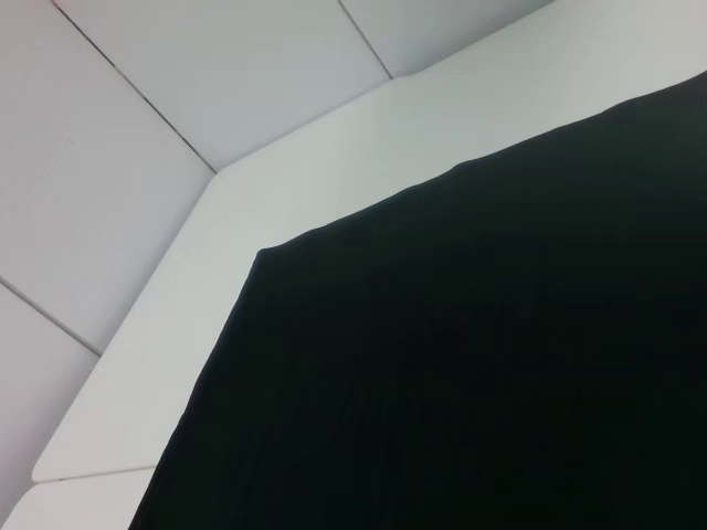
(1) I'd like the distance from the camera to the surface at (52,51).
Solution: 1.011 m
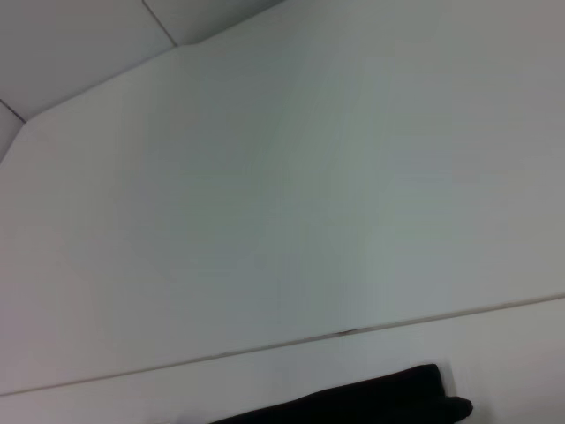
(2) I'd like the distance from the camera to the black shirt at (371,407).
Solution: 0.360 m
